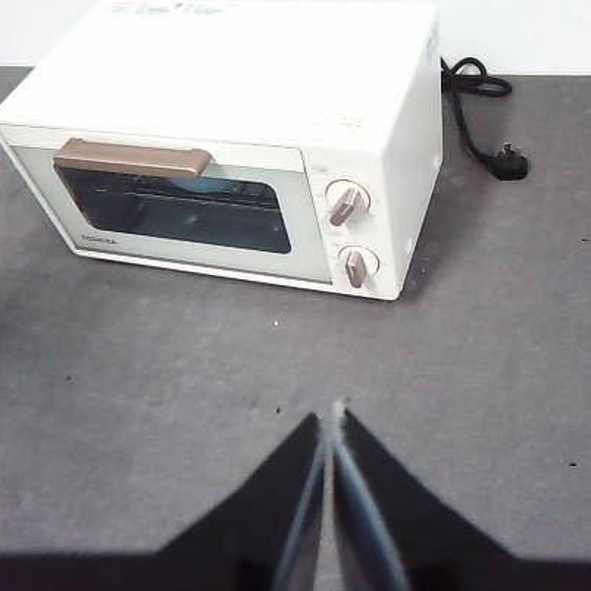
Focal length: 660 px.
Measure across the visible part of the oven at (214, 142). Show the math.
True span: about 26.2 cm
Endpoints: (213, 274), (217, 2)
Span in the image = sqrt((217 - 213)^2 + (274 - 2)^2) = 272 px
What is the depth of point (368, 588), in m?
0.09
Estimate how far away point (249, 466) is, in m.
0.56
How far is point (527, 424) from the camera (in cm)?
54.7
